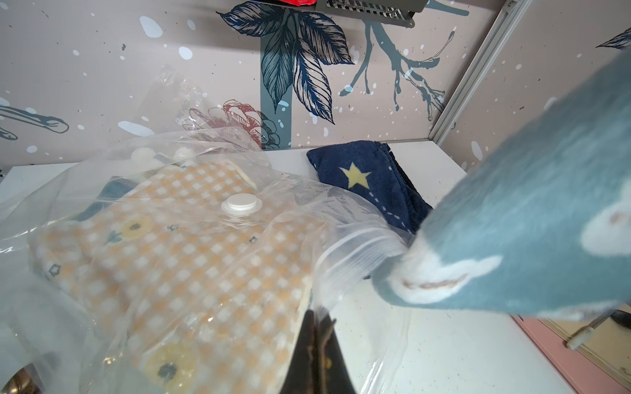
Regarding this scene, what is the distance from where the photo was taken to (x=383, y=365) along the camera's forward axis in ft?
1.058

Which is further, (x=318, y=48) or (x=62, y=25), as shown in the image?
(x=318, y=48)

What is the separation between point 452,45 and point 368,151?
41.4cm

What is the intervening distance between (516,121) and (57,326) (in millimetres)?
1035

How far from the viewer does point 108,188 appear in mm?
344

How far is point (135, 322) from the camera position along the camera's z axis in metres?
0.234

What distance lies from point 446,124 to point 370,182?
501 mm

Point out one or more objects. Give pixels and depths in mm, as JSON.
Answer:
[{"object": "checked cloth", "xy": [191, 259], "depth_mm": 285}]

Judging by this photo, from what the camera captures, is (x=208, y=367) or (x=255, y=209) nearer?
(x=208, y=367)

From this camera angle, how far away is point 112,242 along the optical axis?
28.3 cm

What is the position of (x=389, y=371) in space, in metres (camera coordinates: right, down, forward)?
(0.110, 0.242, 0.319)

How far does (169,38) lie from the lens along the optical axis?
42.7cm

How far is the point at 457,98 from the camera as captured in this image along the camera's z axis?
761 mm

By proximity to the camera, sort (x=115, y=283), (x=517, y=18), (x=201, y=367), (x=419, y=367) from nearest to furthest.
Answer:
1. (x=201, y=367)
2. (x=115, y=283)
3. (x=419, y=367)
4. (x=517, y=18)

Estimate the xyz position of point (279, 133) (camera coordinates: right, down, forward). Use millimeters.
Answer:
(-99, -159, 639)

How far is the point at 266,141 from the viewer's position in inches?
25.10

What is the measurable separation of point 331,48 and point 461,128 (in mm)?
541

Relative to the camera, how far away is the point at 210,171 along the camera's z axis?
0.408 meters
